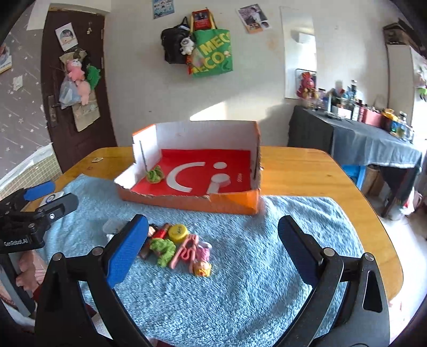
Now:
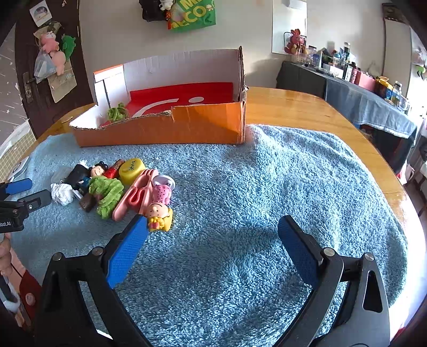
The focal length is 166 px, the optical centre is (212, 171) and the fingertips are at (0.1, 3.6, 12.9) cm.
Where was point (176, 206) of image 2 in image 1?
[212, 260]
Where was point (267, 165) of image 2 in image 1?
[272, 234]
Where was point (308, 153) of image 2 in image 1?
[304, 219]
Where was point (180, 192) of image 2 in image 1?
[214, 251]
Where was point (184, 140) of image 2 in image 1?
[214, 210]
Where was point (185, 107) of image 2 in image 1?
[218, 195]
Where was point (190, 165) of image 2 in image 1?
[220, 231]
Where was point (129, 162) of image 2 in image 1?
[176, 227]
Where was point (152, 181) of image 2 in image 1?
[196, 244]
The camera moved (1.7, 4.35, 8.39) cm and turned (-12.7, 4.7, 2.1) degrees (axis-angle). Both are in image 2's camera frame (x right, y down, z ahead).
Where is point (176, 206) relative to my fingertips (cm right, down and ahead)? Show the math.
Same point in image 1: (212, 260)
Lens distortion: too large to triangulate
Depth by eye ≈ 13.7 cm
Right of the camera ≈ -3.1 cm
Down from the camera ≈ 3.0 cm
Offset = (right, down, depth) − fingertips = (-3.1, 3.0, 13.7) − (0.1, 3.6, 12.9) = (-3.2, -0.6, 0.8) cm
If I closed now, would that point be between the fingertips? maybe
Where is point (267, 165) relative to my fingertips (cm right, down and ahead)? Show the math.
Same point in image 1: (272, 234)
Lens distortion: too large to triangulate
Depth by eye ≈ 16.3 cm
Right of the camera ≈ 5.7 cm
Down from the camera ≈ -0.5 cm
Offset = (right, down, depth) − fingertips = (5.7, -0.5, 16.3) − (0.1, 3.6, 12.9) = (5.6, -4.1, 3.4) cm
If I closed now, would that point be between the fingertips? no
